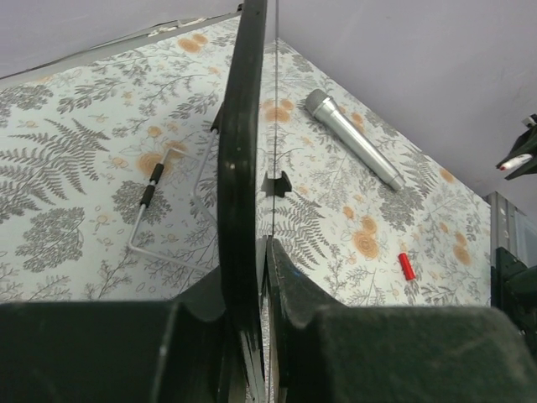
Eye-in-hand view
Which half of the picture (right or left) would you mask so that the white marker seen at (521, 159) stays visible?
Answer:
left
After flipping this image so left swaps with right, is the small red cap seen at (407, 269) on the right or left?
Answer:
left
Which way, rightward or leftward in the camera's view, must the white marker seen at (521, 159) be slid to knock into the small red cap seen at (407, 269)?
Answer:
leftward
